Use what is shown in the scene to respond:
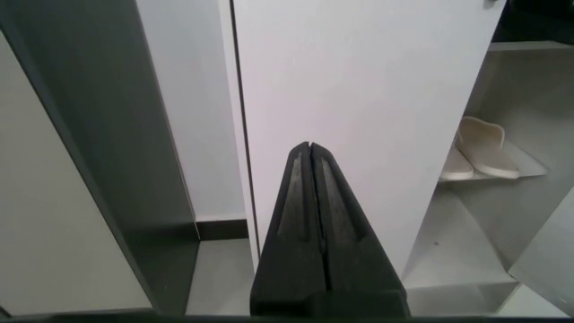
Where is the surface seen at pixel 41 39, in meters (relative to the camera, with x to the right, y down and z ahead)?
(-0.218, -0.114, 0.275)

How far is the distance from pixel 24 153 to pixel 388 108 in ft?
1.24

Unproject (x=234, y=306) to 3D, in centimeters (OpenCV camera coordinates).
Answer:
(-10.8, 31.0, 66.3)

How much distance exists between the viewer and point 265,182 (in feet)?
1.17

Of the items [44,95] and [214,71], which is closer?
[44,95]

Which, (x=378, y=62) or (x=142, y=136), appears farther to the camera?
(x=142, y=136)

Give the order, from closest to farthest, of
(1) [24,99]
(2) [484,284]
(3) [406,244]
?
(1) [24,99] → (3) [406,244] → (2) [484,284]

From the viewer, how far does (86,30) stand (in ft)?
1.11

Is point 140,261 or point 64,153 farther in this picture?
point 140,261

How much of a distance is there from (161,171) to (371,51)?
0.42 m

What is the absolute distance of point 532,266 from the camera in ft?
1.67

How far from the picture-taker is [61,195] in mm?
351

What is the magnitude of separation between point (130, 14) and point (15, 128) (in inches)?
9.44

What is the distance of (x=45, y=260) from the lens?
1.392ft

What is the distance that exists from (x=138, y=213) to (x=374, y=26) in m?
0.40

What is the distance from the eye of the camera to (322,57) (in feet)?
0.89

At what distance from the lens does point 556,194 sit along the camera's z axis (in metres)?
0.46

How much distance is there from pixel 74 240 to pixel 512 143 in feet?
2.31

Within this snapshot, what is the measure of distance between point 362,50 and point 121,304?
1.745ft

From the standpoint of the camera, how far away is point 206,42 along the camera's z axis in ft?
1.64

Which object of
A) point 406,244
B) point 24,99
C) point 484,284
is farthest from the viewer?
point 484,284

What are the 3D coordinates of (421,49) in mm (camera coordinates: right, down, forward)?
(126, -105, 274)

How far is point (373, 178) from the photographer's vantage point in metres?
0.37
